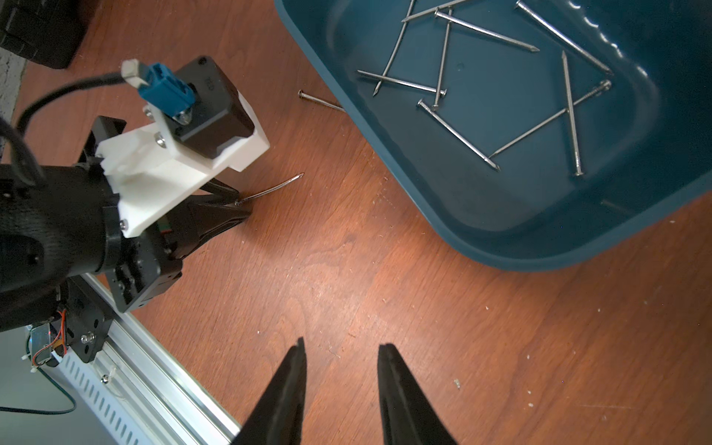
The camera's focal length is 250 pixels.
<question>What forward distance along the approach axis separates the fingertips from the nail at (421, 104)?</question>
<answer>5.5 in</answer>
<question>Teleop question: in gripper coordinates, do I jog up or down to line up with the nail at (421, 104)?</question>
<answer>Up</answer>
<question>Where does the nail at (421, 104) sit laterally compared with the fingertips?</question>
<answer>Right 2.2 in</answer>
